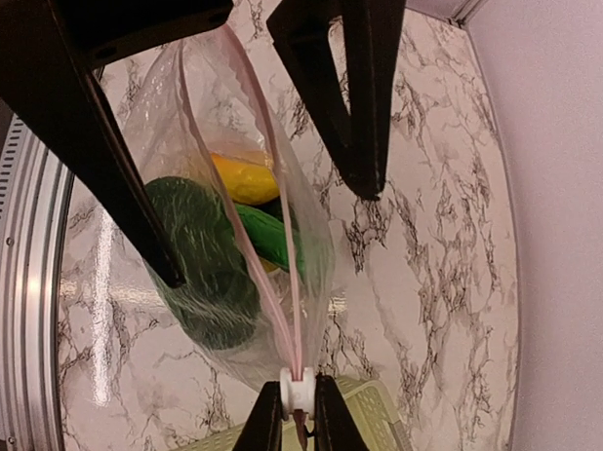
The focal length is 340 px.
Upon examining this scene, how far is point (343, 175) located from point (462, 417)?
1.680 feet

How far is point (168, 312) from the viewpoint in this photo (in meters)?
0.368

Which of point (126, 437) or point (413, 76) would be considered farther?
point (413, 76)

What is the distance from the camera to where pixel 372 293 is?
43.6 cm

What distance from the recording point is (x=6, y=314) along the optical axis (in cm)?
30.6

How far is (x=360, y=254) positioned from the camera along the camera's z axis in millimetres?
443

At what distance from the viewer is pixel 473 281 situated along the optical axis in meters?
0.483

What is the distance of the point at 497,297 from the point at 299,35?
53.7cm

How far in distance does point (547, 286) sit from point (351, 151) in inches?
21.96

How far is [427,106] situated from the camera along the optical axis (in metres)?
0.536

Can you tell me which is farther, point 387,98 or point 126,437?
point 126,437

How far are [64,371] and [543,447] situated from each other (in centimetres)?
74.2

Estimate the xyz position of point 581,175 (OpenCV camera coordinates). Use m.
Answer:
(0.452, -0.079, 0.410)

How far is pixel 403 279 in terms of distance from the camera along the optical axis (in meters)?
0.452

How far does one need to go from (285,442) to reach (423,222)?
0.362 metres

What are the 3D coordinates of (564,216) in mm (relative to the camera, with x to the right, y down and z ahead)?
(437, -14, 442)

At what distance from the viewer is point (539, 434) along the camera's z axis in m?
0.405

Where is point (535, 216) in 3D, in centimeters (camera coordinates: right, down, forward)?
(41.9, -1.5, 50.5)

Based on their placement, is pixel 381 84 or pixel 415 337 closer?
pixel 381 84

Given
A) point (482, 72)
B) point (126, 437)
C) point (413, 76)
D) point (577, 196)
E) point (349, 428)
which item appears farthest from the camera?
point (482, 72)

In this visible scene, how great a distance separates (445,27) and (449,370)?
0.686 meters

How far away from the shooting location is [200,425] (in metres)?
0.346

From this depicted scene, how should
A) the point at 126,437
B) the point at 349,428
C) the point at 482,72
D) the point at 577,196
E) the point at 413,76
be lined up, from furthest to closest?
the point at 482,72 → the point at 413,76 → the point at 577,196 → the point at 126,437 → the point at 349,428
